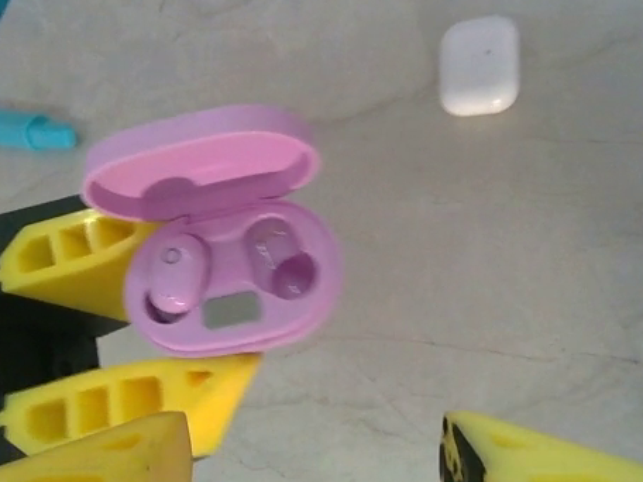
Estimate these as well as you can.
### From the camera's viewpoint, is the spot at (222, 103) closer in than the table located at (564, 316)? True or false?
False.

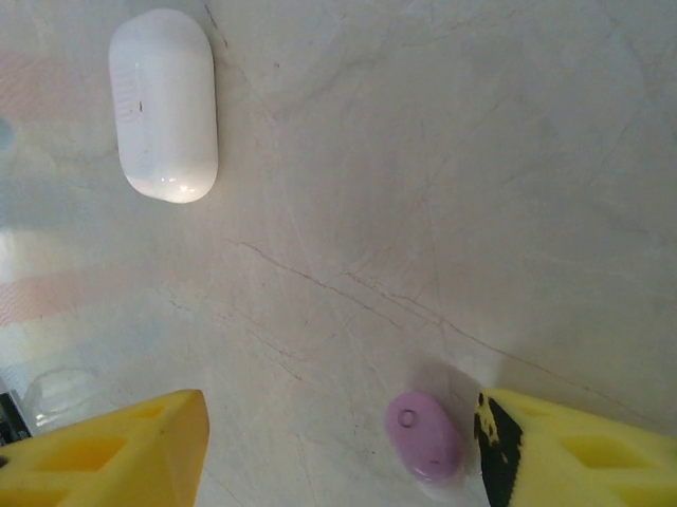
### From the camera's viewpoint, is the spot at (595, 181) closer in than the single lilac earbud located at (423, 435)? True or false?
True.

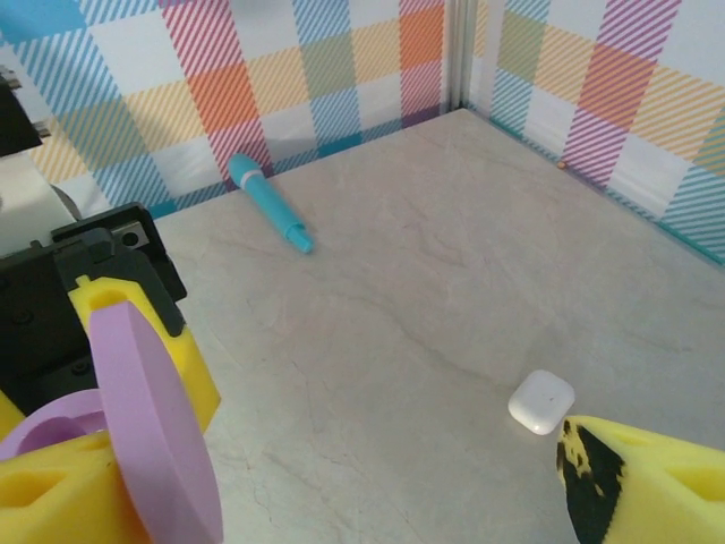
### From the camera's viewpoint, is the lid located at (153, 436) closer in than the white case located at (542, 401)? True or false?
True.

